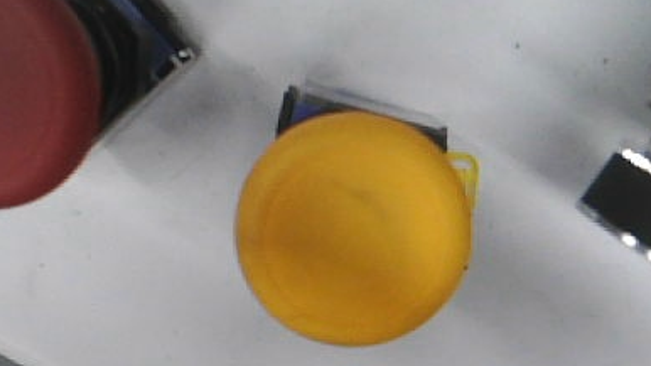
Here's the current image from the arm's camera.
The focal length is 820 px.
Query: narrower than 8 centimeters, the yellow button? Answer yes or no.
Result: Yes
